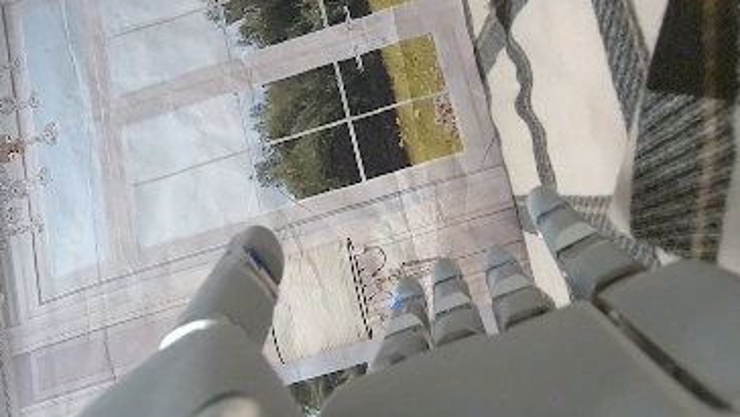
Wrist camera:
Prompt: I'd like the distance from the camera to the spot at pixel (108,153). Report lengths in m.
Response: 0.602 m

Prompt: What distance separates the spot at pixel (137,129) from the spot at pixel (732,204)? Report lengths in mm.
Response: 629 mm

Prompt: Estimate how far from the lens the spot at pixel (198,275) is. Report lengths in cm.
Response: 55.3 cm

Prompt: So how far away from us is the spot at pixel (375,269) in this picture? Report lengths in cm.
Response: 53.0 cm

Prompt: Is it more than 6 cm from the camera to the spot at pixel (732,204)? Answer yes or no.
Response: yes

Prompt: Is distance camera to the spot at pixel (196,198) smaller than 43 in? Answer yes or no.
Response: yes

